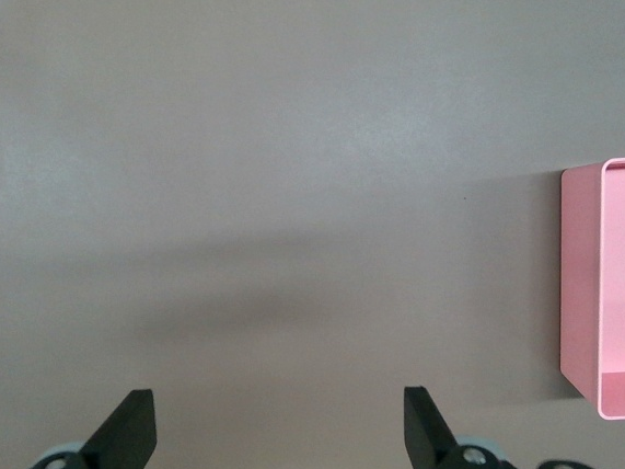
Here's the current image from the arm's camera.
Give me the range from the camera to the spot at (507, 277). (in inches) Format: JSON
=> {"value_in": 24}
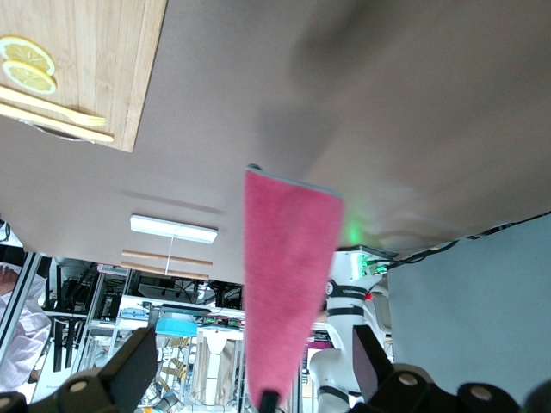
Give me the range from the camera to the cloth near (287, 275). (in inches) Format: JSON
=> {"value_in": 13}
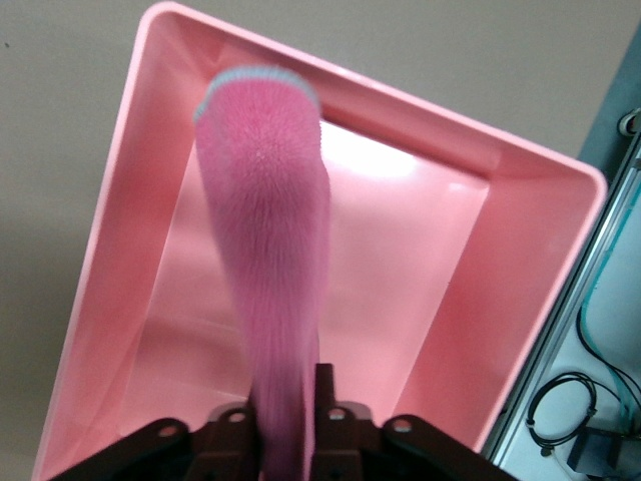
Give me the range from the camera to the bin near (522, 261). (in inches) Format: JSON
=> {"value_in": 10}
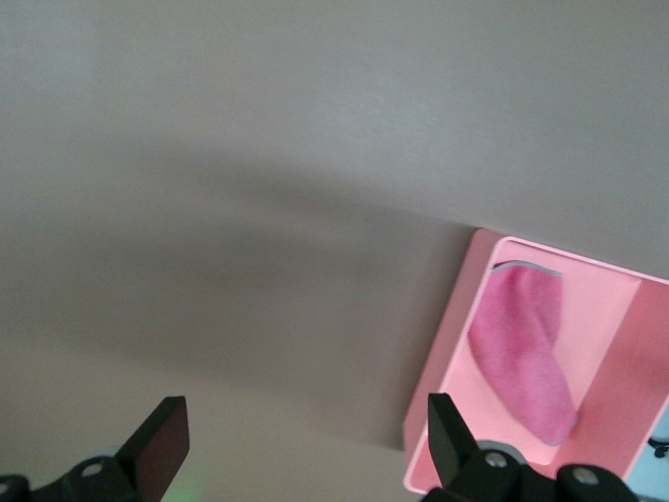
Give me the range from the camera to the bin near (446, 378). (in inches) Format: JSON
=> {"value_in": 18}
